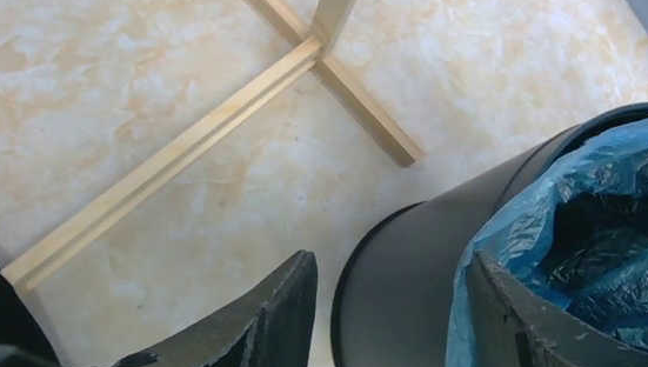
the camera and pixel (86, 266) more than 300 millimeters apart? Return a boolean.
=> true
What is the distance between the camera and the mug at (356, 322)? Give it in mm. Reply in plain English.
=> The camera can't see the mug from here.
